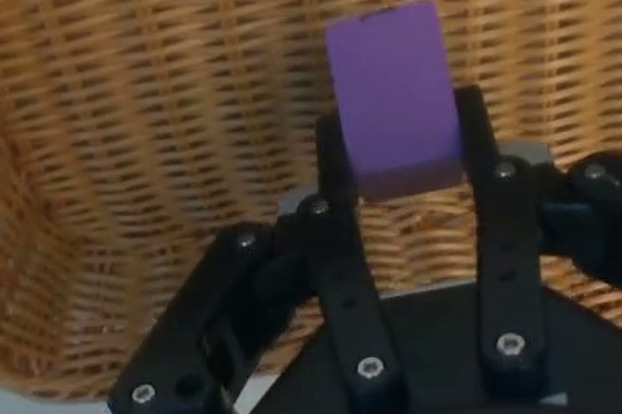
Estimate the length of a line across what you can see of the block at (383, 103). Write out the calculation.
Actual size ~ 2.5 cm
Endpoints: (339, 112), (452, 90)
Apparent size = sqrt((452 - 339)**2 + (112 - 90)**2) = 115 px
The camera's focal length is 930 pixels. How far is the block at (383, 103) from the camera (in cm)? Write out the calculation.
Distance = focal length * actual size / apparent size = 930 * 2.5 / 115 = 20.2 cm
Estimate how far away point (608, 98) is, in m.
0.31
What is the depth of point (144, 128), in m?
0.32
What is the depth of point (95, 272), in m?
0.35
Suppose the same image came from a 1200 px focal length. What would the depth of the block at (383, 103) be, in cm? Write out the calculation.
Distance = focal length * actual size / apparent size = 1200 * 2.5 / 115 = 26.1 cm
